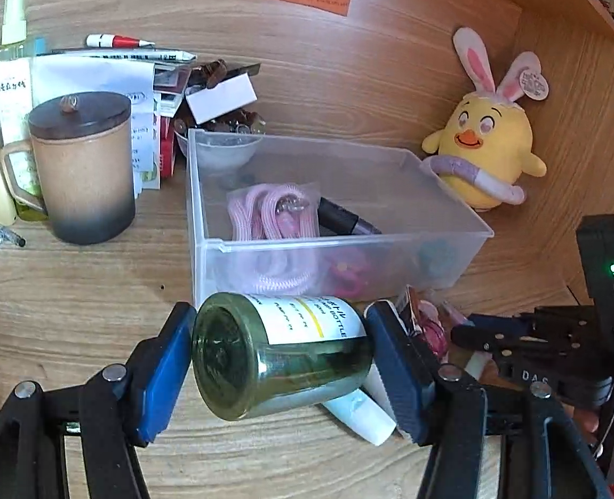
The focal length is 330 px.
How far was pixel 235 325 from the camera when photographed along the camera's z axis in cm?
9.5

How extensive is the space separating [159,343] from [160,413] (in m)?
0.022

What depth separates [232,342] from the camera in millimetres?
94

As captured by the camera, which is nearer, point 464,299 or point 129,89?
point 129,89

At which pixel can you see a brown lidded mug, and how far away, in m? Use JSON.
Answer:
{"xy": [84, 168], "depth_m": 0.193}

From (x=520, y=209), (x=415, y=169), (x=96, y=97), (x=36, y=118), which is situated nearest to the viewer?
(x=36, y=118)

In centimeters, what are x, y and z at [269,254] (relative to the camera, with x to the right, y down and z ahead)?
(-2.2, 0.3, 19.3)

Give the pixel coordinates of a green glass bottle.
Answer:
[284,366]

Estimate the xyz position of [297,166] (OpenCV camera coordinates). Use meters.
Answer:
(-0.010, -0.088, 0.342)

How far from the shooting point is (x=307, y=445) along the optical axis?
0.566ft

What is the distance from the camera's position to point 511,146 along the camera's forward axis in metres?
0.373

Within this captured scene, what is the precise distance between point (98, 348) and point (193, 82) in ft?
0.968

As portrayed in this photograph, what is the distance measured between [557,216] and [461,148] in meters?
0.190

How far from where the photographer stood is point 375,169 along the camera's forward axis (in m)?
0.376

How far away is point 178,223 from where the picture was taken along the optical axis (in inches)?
11.55

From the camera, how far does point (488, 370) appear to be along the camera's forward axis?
0.750 ft

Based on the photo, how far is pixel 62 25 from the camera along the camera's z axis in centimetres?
24.0

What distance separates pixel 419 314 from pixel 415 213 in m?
0.165

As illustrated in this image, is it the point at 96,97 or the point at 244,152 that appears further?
the point at 244,152

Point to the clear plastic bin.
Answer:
(337,248)
